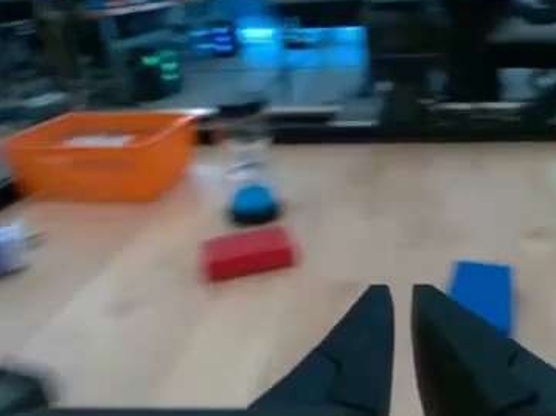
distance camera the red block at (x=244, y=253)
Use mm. 330mm
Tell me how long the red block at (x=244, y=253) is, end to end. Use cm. 5.8cm
